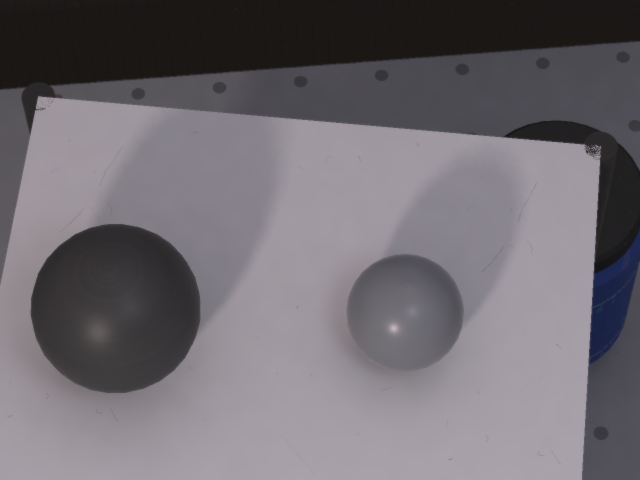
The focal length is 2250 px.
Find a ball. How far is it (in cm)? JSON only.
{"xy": [405, 312], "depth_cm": 74.0}
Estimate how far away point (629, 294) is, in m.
1.119
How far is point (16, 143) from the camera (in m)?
1.223
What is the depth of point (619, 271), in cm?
107.1
